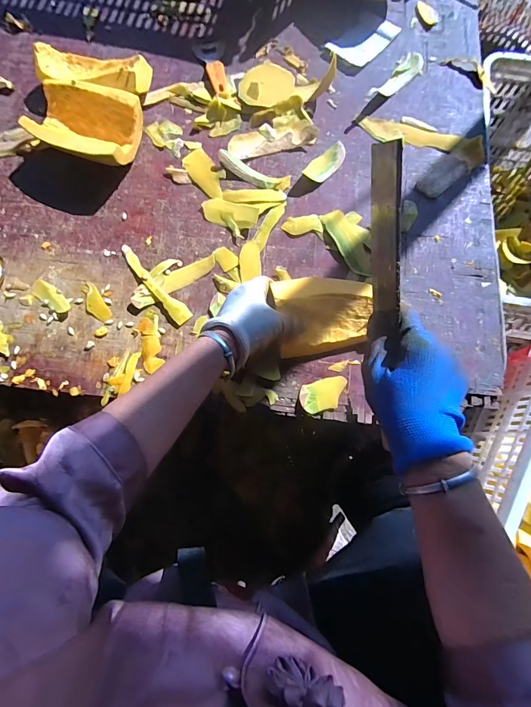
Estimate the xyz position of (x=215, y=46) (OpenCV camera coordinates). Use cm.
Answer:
(-8.7, -53.8, 61.1)

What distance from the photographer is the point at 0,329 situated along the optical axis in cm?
48.5

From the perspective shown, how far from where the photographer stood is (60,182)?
0.543 metres

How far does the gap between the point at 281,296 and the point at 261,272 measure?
0.091 meters

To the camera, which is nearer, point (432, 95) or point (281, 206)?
point (281, 206)

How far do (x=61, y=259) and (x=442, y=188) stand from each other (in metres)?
0.582

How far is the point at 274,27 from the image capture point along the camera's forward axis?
0.623 meters

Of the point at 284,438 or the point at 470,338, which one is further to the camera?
the point at 284,438

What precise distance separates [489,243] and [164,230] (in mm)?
484

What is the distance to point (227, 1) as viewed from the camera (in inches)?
25.17

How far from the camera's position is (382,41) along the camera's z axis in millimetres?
607

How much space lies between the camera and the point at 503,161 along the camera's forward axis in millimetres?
913

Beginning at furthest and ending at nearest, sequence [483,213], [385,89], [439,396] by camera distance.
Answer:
[385,89] → [483,213] → [439,396]

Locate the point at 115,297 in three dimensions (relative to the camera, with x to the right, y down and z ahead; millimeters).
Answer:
(-215, -80, 498)

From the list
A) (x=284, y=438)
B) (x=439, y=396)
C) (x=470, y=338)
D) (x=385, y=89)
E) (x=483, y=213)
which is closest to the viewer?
(x=439, y=396)

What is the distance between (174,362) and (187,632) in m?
0.211

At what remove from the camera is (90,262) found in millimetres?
510

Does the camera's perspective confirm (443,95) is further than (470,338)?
Yes

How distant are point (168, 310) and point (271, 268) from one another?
0.522 feet

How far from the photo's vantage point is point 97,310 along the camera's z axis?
49.2 cm

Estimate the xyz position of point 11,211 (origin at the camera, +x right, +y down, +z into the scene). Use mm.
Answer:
(-388, -217, 532)

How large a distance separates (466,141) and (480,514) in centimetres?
55.7

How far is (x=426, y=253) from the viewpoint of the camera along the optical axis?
1.683ft
